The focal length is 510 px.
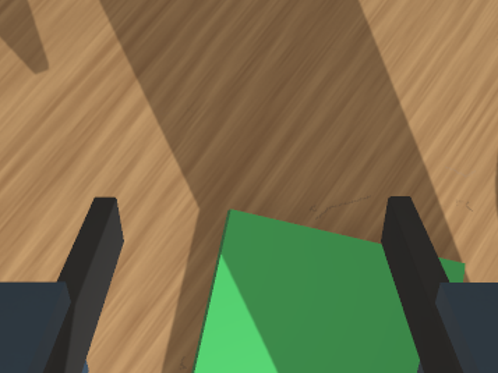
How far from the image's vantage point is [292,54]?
0.198m

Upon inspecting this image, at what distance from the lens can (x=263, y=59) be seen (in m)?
0.195

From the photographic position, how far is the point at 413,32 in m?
0.208

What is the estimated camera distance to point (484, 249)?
20.5cm

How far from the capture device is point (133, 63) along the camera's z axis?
0.611 feet

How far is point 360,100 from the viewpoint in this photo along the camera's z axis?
201mm

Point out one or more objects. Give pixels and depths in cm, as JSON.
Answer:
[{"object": "tile", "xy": [304, 359], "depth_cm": 18.0}]

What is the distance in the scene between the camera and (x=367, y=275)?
0.612 ft
